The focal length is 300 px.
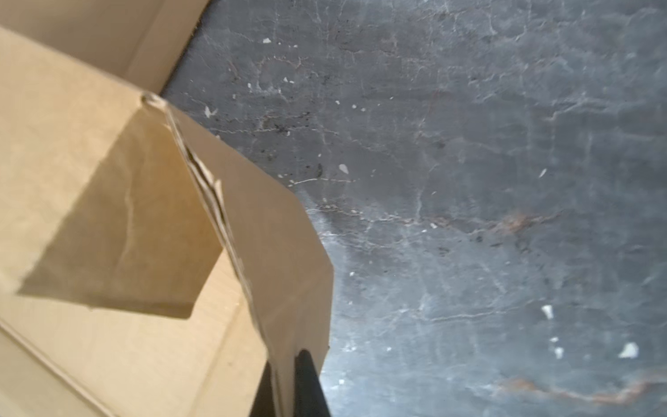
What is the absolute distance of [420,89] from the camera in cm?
23.5

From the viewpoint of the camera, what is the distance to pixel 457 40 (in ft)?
0.770

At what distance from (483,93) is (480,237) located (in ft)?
0.322

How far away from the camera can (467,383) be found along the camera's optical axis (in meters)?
0.224

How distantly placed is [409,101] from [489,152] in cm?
6.5

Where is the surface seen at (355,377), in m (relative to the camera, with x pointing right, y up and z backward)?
(0.014, -0.114, -0.228)

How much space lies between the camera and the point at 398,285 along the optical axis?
0.752 feet

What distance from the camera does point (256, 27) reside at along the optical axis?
0.244 metres

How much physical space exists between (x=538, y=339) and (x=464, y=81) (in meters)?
0.173

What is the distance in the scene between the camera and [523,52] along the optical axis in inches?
9.13

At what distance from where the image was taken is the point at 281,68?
241mm

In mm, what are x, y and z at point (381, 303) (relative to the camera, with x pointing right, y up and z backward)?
(33, -64, -229)

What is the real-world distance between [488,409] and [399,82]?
22.2cm

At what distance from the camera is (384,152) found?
9.21 inches

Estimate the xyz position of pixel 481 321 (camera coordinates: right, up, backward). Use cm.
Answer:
(9.8, -7.1, -22.6)

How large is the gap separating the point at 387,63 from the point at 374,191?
0.095 meters

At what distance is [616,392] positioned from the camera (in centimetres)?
22.0

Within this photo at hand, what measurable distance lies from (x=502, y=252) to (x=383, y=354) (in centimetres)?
10.7
